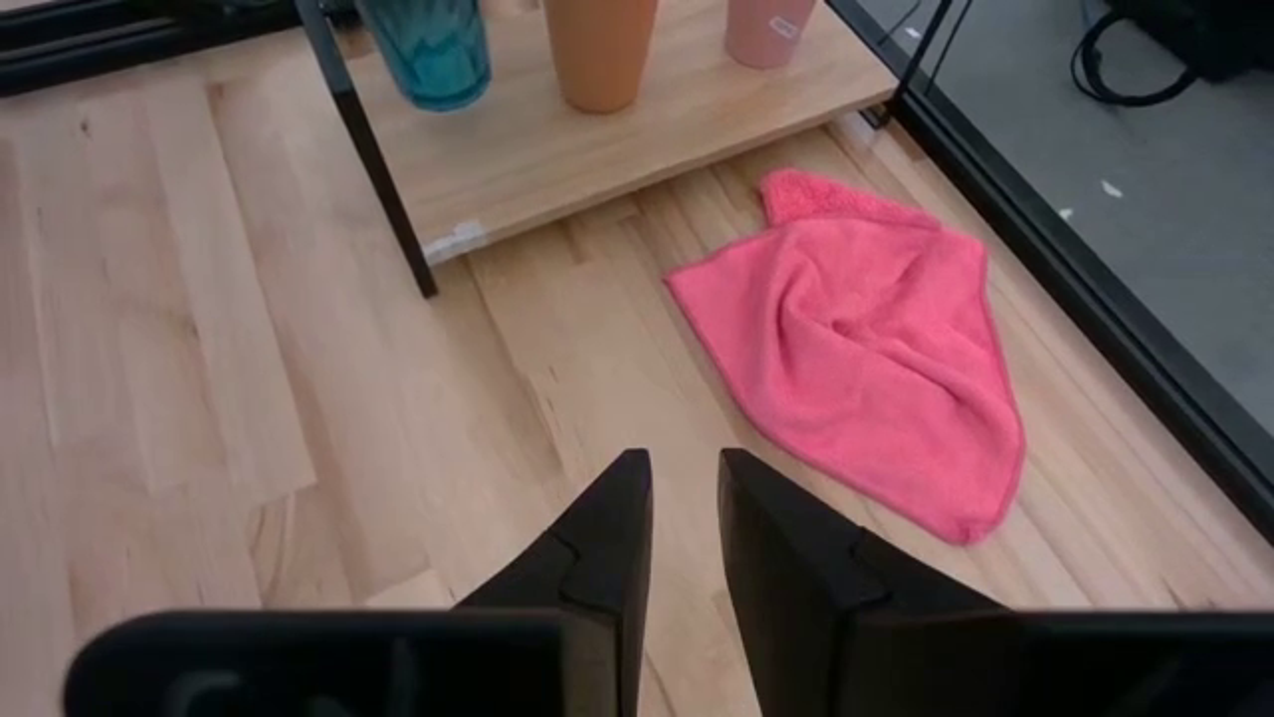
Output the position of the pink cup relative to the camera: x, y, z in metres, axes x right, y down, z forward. (0.110, -0.250, 0.489)
